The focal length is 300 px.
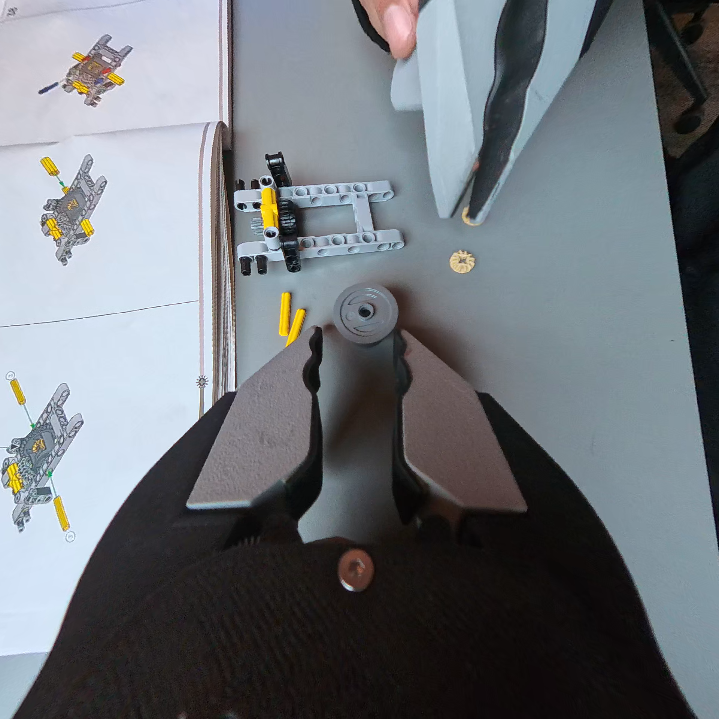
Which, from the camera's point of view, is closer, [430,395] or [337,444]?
[430,395]

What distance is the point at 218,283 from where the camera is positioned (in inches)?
6.35

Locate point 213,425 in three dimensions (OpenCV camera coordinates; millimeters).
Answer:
(-39, 18, 81)

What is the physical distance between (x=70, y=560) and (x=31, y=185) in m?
0.205

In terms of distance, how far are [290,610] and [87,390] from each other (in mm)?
167

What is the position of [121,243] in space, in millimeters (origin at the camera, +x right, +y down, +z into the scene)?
(-131, -64, 166)

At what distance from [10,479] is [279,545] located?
0.181 meters

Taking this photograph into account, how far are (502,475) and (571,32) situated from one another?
156mm

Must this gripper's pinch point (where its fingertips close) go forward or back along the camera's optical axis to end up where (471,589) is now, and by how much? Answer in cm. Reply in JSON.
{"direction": "back", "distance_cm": 10.5}

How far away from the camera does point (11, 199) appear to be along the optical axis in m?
0.175

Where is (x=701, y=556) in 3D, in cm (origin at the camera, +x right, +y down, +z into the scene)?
(14.2, 8.2, 12.5)

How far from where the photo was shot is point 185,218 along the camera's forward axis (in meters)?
0.162

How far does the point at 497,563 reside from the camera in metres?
0.051

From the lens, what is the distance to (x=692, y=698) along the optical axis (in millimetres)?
115

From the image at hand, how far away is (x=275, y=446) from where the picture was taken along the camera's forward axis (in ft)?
0.248

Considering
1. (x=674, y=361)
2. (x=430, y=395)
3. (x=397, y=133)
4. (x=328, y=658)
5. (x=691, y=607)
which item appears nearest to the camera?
(x=328, y=658)

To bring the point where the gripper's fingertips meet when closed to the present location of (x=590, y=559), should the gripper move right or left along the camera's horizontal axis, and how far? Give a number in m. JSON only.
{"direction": "right", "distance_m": 0.042}

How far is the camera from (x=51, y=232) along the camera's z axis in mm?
171

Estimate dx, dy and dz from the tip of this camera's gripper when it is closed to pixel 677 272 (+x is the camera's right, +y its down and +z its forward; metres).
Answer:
(0.164, -0.030, 0.003)

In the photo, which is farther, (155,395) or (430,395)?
(155,395)

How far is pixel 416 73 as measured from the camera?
12.8 cm

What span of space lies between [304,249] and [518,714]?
0.162 metres

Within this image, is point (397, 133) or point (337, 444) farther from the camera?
point (397, 133)

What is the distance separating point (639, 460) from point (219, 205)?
24.4 cm

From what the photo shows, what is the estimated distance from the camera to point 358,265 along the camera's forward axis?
166 millimetres

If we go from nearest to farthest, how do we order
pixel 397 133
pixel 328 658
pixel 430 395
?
1. pixel 328 658
2. pixel 430 395
3. pixel 397 133

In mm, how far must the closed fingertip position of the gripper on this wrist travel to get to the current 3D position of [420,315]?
34
